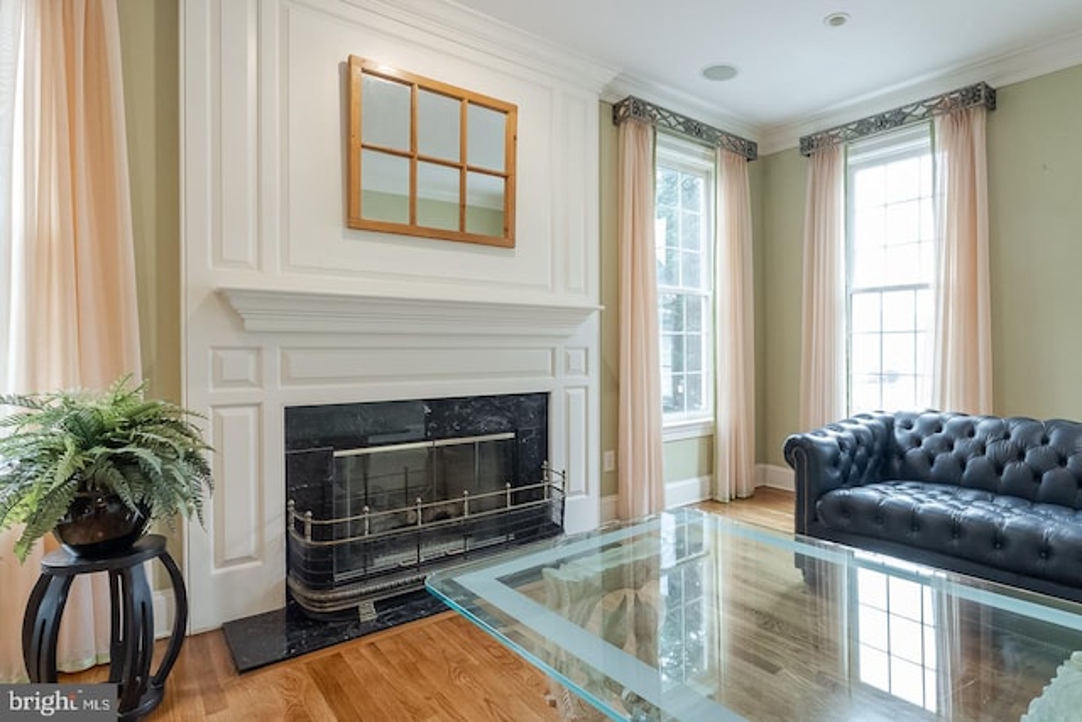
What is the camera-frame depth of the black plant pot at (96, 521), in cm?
164.4
